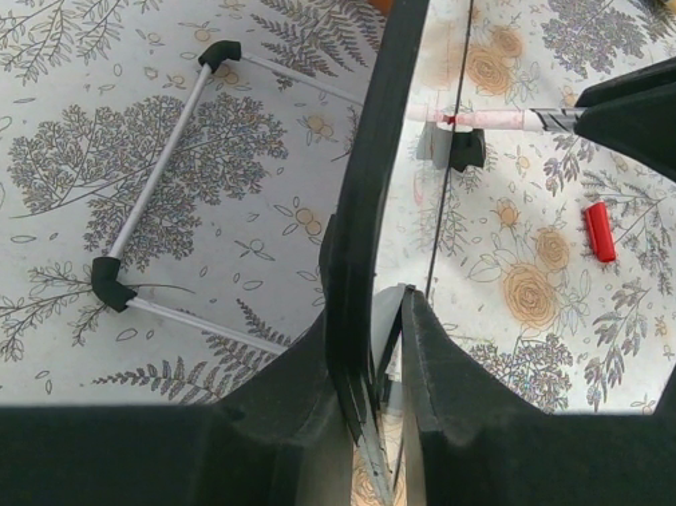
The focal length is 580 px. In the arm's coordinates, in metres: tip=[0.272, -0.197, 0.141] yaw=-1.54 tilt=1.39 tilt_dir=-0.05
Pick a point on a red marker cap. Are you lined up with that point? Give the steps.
Red marker cap: at (596, 214)
Going straight down, the gripper lands at: (261, 400)
Gap right in the image ≈ 0.213 m
Gap up in the image ≈ 0.141 m
Image right, in the arm's axes = (cos(yaw), sin(yaw)) = (cos(-1.54), sin(-1.54)) = (0.031, -1.000)
Image up, in the arm's axes = (-sin(yaw), cos(yaw)) = (1.000, 0.031)
Move = gap right × image right + gap up × image up = 0.213 × (0.031, -1.000) + 0.141 × (1.000, 0.031) = (0.148, -0.209) m
Target = tip + move = (0.272, -0.197) + (0.148, -0.209) = (0.420, -0.406) m
Length of the move = √(0.148² + (-0.209)²) = 0.256 m
Lined up (within 0.02 m)? 0.256 ≥ 0.02, so no
